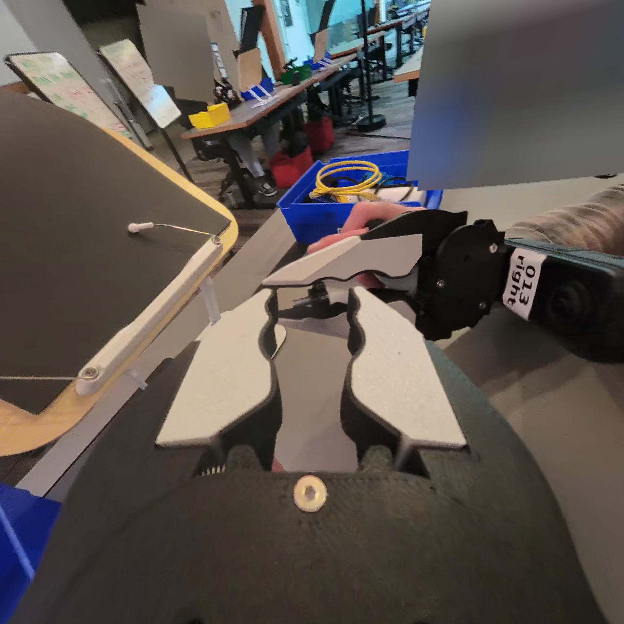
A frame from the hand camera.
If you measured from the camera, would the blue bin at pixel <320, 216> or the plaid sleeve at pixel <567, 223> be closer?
The plaid sleeve.
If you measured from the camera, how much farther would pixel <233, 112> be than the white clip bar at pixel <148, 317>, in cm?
213.4 cm.
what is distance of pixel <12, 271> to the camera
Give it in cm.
23.5 cm.
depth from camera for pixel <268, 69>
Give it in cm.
431.3 cm.
